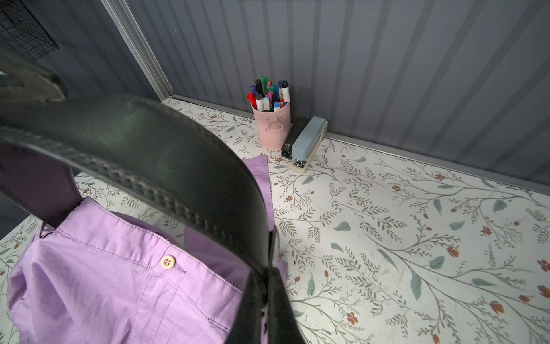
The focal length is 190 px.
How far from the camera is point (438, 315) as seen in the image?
0.922ft

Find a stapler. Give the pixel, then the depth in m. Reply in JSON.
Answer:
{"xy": [307, 143], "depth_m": 0.425}

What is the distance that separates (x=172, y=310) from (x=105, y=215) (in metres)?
0.13

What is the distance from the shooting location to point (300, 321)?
30.0 centimetres

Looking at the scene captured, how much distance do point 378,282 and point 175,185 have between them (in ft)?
1.21

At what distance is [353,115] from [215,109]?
43.1 centimetres

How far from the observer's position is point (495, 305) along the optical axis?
0.28m

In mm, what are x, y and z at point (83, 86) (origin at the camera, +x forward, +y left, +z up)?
(567, 541, 226)

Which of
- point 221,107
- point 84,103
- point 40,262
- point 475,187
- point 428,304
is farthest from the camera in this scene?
point 221,107

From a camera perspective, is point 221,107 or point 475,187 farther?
point 221,107

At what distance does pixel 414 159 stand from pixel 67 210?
1.992 feet

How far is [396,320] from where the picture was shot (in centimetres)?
28.4

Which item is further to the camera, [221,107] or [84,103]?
[221,107]

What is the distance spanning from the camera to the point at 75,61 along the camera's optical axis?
54.2 cm

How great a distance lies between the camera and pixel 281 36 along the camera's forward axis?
42.4cm

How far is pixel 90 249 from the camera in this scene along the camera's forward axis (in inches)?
8.70

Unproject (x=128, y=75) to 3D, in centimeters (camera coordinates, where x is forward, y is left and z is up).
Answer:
(66.2, 47.5, 30.0)

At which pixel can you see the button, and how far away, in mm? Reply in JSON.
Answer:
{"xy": [168, 262], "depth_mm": 220}

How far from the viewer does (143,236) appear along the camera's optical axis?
0.23 metres
